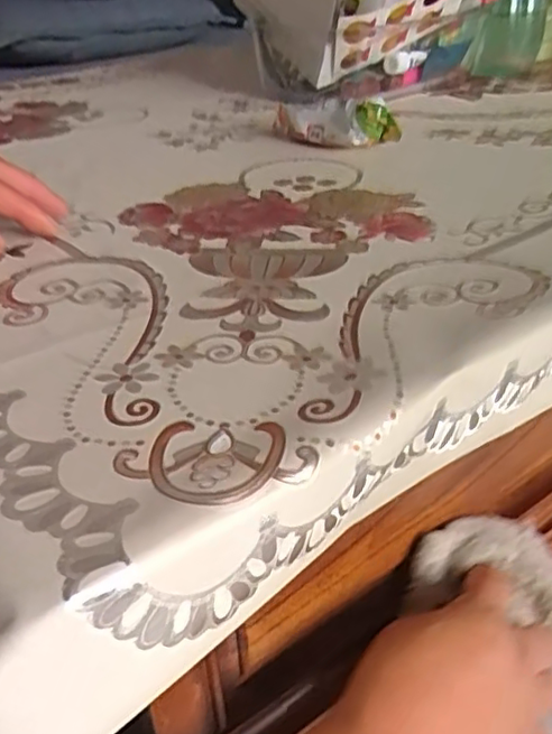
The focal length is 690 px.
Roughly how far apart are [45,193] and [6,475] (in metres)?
0.239

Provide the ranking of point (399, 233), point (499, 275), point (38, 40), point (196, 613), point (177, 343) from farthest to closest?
point (38, 40) → point (399, 233) → point (499, 275) → point (177, 343) → point (196, 613)

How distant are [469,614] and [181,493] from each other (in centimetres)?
16.6

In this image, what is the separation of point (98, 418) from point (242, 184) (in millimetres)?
281

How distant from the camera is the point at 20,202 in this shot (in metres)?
0.389

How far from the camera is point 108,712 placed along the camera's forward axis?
191mm

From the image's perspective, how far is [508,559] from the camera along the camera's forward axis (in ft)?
1.214

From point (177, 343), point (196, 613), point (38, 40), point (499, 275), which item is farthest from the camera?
point (38, 40)

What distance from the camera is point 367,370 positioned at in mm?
269

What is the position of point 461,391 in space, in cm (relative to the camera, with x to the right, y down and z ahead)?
(7.0, 1.1, 26.6)

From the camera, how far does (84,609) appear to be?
7.00 inches

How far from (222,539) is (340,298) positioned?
0.158 metres

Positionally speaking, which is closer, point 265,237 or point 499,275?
point 499,275

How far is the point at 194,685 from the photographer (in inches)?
10.44

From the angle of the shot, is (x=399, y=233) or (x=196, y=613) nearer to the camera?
(x=196, y=613)

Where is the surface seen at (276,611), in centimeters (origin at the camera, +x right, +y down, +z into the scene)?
(0.0, 11.2, 29.7)

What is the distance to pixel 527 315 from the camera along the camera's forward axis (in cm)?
29.5

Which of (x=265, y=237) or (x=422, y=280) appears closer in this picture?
(x=422, y=280)

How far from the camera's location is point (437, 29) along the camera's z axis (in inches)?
26.94

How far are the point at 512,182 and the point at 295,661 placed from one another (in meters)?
0.357

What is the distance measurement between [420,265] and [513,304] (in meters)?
0.069

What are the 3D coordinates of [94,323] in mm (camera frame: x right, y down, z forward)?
(-84, -18, 318)

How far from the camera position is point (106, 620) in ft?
0.599
